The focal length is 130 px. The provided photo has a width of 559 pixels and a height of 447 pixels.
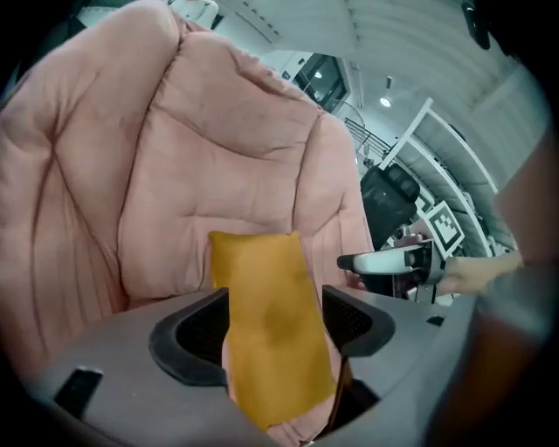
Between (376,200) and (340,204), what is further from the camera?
(376,200)

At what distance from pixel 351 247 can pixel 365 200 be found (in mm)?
853

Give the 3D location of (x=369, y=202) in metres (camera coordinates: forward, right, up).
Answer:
(0.892, 0.728, 0.158)

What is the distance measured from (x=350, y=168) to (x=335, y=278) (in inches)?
10.67

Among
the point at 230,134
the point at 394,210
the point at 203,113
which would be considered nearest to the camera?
the point at 203,113

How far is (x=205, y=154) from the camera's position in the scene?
0.195m

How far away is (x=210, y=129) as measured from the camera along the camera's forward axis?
0.181 m

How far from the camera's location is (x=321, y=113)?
0.290 metres

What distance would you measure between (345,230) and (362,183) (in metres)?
0.884

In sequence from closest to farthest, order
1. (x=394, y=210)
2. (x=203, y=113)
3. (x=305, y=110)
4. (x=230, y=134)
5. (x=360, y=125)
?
(x=203, y=113) < (x=230, y=134) < (x=305, y=110) < (x=394, y=210) < (x=360, y=125)

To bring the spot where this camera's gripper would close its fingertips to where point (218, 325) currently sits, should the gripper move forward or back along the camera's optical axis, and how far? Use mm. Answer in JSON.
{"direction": "back", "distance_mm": 41}

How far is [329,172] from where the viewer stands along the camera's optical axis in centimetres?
29.8

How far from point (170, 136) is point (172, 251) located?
0.178 metres

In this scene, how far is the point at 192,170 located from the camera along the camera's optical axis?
0.186 metres

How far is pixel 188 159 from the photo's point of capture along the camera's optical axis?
17.6 cm

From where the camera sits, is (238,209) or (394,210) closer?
(238,209)

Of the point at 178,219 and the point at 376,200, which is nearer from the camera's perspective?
the point at 178,219

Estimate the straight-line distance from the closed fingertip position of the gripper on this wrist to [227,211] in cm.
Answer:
18.1

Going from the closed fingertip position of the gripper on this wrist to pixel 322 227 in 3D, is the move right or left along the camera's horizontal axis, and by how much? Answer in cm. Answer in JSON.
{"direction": "right", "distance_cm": 10.5}

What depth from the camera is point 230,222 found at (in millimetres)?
246

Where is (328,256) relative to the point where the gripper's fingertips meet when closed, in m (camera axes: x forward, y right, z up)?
(0.170, 0.110, -0.021)

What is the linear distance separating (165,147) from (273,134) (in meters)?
0.200

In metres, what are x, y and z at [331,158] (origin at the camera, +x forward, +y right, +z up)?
(0.299, 0.139, 0.165)

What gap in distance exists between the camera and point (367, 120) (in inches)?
178.06

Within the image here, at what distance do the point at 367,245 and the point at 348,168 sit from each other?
0.201m

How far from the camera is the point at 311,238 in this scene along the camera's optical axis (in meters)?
0.315

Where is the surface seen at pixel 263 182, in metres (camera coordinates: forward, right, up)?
(0.265, -0.027, 0.084)
